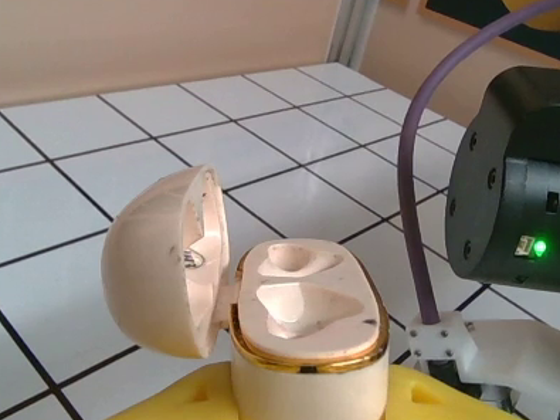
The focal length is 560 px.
(1) In this picture, how far from the camera is the spot at [390, 13] (millimetres)?
Solution: 829 mm from the camera.
(2) What is the depth value of the spot at [462, 153] (millimetres)?
Solution: Its depth is about 201 mm.
(3) Of the spot at [546, 91] and the spot at [474, 385], is the latter farther from the camera?
Solution: yes
